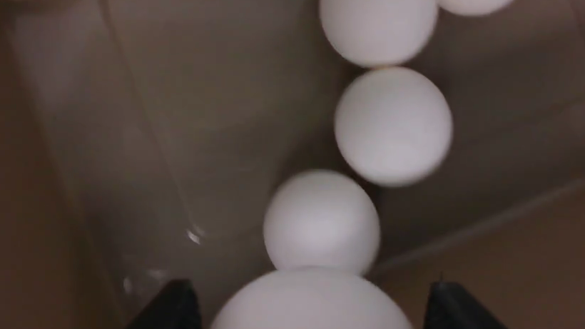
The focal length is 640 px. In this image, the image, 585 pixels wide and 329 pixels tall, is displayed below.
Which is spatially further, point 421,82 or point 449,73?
point 449,73

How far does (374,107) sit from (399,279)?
66 mm

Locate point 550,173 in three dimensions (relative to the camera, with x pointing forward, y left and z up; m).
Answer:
(0.251, -0.100, -0.003)

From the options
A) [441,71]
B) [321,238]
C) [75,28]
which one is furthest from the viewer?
[441,71]

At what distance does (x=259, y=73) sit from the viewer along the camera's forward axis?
9.08 inches

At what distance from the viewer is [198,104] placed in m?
0.227

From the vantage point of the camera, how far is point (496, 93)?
9.73 inches

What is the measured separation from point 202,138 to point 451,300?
0.139 metres

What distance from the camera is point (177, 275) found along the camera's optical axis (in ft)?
0.746

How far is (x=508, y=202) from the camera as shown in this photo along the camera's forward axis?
24.8 cm

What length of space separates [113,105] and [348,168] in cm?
8.6

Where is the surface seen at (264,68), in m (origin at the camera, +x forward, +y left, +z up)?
(0.231, 0.010, 0.034)

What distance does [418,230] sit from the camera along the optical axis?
0.241m

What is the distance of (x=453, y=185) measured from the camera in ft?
0.799

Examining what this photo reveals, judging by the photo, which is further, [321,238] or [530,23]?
[530,23]

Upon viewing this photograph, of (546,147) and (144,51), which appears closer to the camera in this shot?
(144,51)

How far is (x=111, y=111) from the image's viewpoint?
22.2cm

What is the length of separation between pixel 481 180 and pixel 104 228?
0.460 feet

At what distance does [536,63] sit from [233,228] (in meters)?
0.133

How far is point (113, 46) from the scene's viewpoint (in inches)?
8.73

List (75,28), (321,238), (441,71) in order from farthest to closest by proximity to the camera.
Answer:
(441,71)
(75,28)
(321,238)

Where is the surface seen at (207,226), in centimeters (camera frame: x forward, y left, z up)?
(22.8, 3.0, -2.2)

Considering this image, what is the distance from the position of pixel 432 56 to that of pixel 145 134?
0.109 m
